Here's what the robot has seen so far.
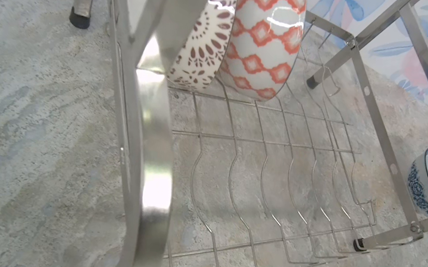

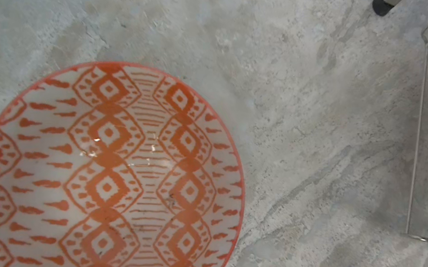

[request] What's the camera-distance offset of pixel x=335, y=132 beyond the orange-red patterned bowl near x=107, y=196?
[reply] 2.0 inches, approximately.
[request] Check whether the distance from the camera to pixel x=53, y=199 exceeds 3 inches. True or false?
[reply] True.
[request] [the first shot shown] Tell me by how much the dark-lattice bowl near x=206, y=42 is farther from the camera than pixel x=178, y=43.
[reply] 3.5 inches more distance.
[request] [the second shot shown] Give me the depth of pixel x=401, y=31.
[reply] About 10.6 inches.
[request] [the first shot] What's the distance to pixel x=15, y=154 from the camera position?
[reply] Pixel x=15, y=154 sits about 8.8 inches away.
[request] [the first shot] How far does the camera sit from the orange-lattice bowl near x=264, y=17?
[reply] Estimated at 8.4 inches.
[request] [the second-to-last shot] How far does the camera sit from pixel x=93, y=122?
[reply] 10.3 inches.
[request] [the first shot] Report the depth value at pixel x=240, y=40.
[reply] I'd say 8.8 inches.
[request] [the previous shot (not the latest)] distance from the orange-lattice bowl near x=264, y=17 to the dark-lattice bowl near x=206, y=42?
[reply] ~1.8 inches
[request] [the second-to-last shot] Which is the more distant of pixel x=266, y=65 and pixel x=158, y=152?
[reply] Farther: pixel x=266, y=65
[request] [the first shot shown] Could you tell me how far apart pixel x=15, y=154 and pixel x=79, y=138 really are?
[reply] Estimated: 1.7 inches.
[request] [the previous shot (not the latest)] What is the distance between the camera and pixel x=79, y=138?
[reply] Its depth is about 9.8 inches.
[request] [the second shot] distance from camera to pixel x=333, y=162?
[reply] 9.0 inches, roughly.
